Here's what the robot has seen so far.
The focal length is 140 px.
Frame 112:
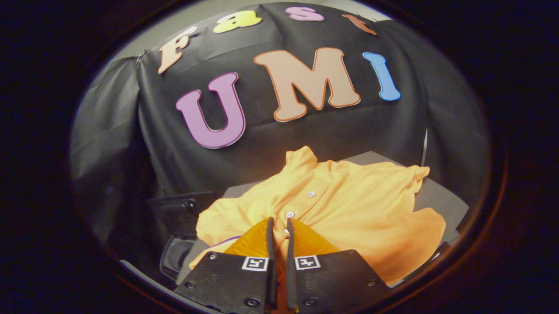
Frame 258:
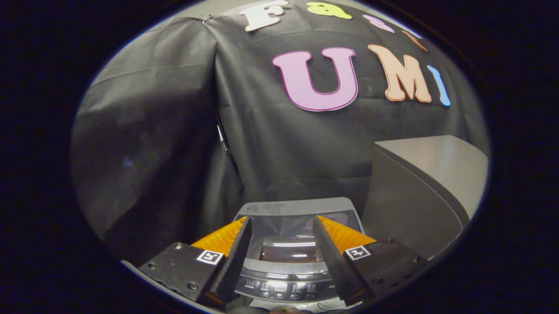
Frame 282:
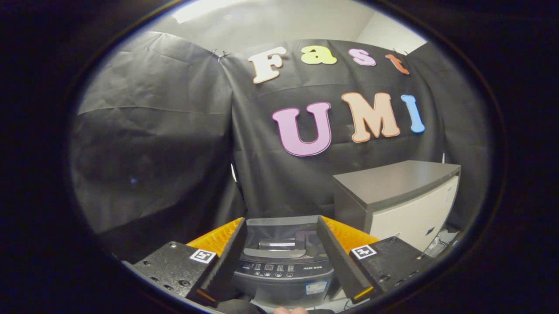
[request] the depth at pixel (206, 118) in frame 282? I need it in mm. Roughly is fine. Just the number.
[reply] 492
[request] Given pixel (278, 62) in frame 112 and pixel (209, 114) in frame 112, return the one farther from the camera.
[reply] pixel (209, 114) in frame 112
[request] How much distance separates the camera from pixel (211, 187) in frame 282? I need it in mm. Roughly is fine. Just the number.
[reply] 503
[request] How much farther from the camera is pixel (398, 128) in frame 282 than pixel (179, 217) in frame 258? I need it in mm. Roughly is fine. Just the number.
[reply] 264
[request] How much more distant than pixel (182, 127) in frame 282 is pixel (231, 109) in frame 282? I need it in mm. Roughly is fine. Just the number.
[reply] 242
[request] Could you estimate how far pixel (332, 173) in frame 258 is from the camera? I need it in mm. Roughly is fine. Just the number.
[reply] 329
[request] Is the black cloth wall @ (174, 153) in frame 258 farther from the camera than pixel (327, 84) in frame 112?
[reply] no
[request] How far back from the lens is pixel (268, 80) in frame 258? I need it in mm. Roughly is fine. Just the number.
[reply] 261
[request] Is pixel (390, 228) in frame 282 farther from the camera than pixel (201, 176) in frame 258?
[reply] no
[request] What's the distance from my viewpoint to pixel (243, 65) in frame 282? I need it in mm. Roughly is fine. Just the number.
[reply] 598
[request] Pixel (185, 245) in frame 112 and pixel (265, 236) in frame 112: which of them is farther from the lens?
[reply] pixel (185, 245) in frame 112
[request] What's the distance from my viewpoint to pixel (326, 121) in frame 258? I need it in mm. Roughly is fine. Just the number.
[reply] 286
